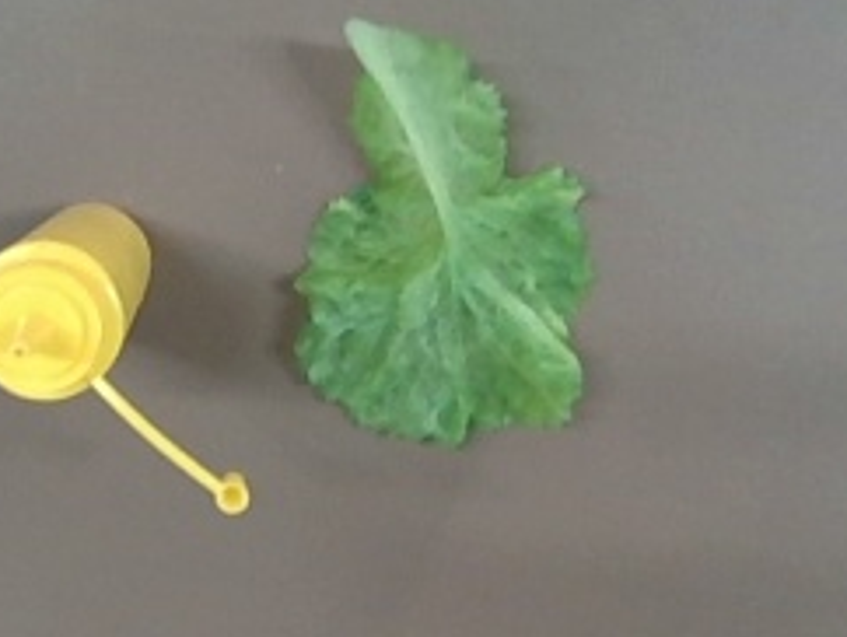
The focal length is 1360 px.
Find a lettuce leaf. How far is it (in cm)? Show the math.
Location: (442, 257)
Opposite edges: (418, 438), (489, 81)
Size in the image = sqrt((489 - 418)^2 + (438 - 81)^2) = 364 px
True size: about 14.2 cm
Depth = focal length * true size / size in the image = 1360 * 14.2 / 364 = 53.1 cm
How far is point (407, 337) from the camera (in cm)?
52.7
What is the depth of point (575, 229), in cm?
52.8
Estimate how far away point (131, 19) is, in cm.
51.7
